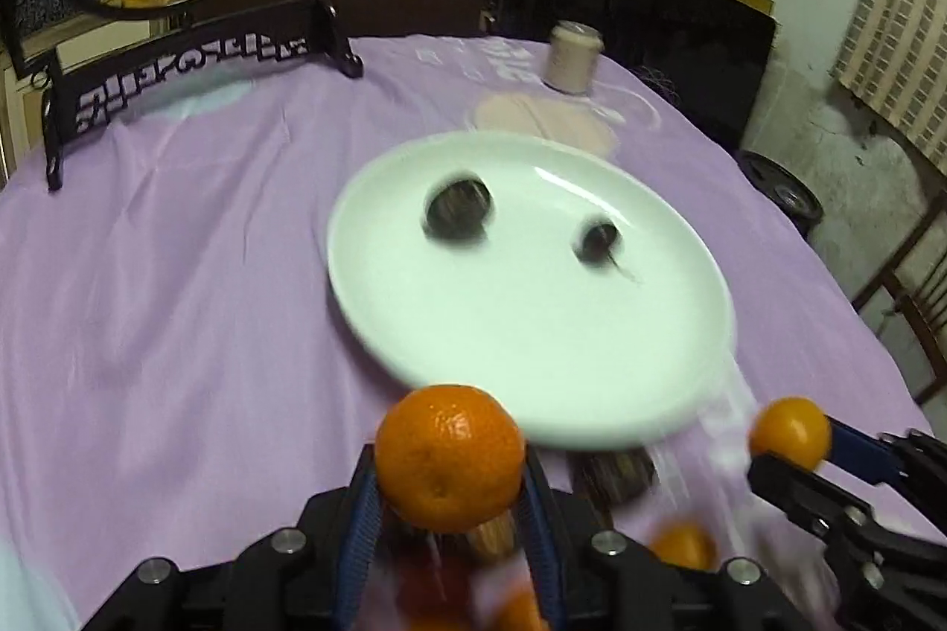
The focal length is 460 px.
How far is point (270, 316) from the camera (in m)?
0.248
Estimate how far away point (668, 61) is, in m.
1.070
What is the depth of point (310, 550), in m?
0.074
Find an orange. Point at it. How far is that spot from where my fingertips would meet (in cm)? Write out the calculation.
Where the fingertips would meet: at (445, 458), depth ≈ 13.1 cm
Orange: at (448, 446), depth ≈ 10.3 cm
Forward = object depth - fingertip depth = 10.3 - 13.1 = -2.8 cm
Right of the fingertips ≈ 0.1 cm
Down from the fingertips ≈ -1.0 cm
Distance = sqrt(forward^2 + right^2 + down^2) = sqrt((-2.8)^2 + 0.1^2 + (-1.0)^2) = 3.0 cm
